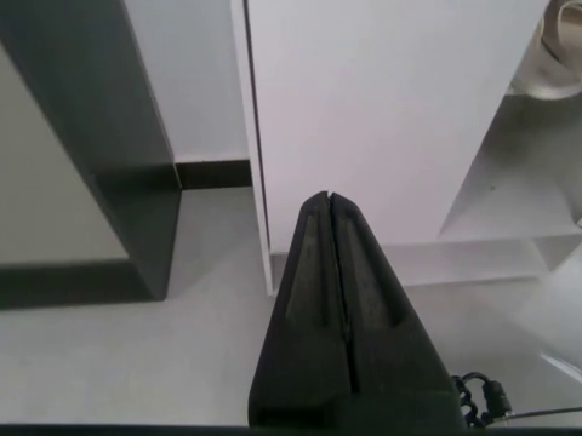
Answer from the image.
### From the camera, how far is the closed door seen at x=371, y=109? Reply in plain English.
The closed door seen at x=371, y=109 has a depth from the camera of 0.393 m.

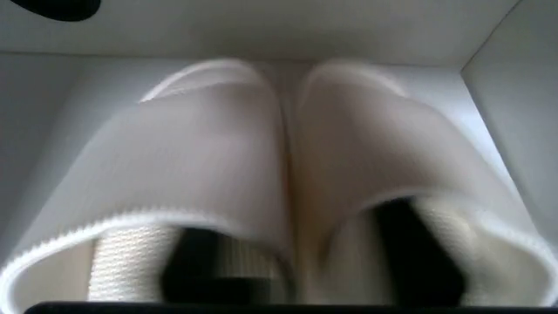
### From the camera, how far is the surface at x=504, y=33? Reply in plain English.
The surface at x=504, y=33 has a depth from the camera of 0.163 m.

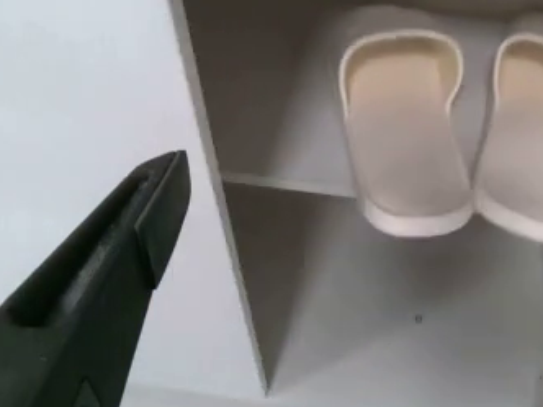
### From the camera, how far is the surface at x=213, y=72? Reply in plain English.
The surface at x=213, y=72 has a depth from the camera of 0.404 m.

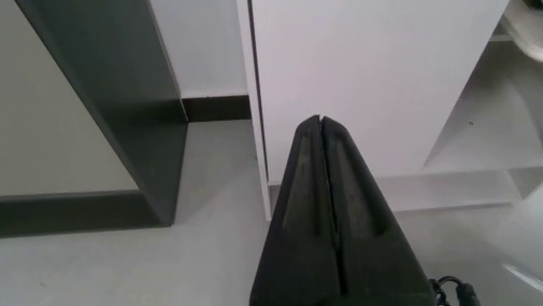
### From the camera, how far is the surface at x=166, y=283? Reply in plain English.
The surface at x=166, y=283 has a depth from the camera of 0.622 m.

